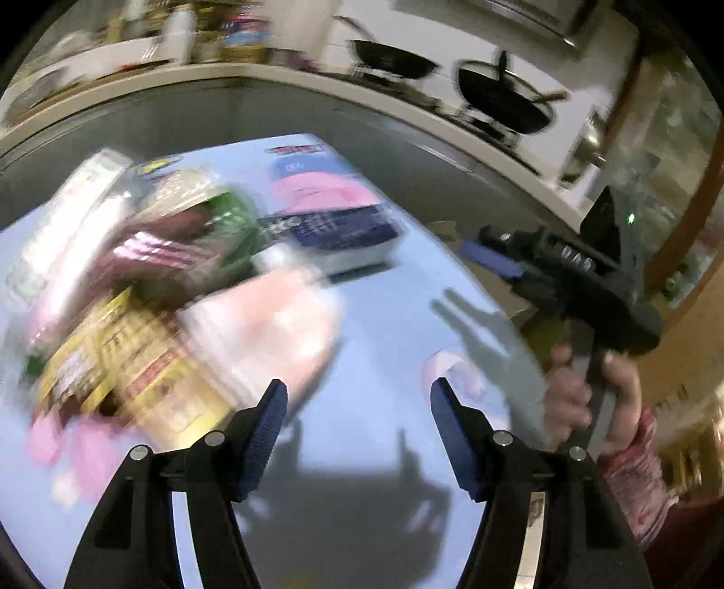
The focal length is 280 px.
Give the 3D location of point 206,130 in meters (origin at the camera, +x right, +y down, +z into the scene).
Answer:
(-0.477, -0.568, 0.641)

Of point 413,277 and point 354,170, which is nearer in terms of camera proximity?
point 413,277

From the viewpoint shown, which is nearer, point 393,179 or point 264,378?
point 264,378

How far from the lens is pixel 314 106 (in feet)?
1.937

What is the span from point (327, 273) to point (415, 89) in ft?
3.543

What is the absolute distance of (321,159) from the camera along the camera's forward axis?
15.25 inches

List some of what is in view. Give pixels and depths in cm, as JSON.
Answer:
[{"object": "steel-fronted kitchen counter", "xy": [407, 131], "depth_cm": 54.6}, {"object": "stove", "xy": [490, 131], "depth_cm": 62.2}, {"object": "dark blue packet", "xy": [343, 231], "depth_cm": 21.9}, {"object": "light blue cartoon tablecloth", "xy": [384, 344], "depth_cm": 22.7}]

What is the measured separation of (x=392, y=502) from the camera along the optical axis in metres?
0.153

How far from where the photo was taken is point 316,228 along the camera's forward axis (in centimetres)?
20.7

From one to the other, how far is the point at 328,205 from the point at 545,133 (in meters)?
0.996

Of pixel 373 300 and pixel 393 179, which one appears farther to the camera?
pixel 393 179

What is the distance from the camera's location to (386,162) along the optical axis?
614 mm

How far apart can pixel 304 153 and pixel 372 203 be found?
0.151 m

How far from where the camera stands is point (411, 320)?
0.252 metres

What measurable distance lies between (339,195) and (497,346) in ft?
0.874

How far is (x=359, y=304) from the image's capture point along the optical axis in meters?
0.242

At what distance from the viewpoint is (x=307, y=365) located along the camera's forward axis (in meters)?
0.164

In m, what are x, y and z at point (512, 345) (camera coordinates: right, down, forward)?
(0.177, 0.040, 0.283)
